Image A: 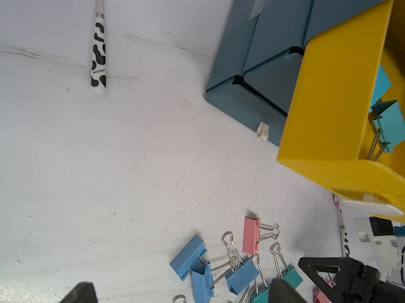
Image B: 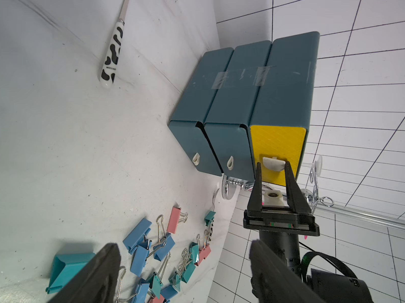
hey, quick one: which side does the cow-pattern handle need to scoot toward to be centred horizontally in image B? Right.
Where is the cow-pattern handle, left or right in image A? Left.
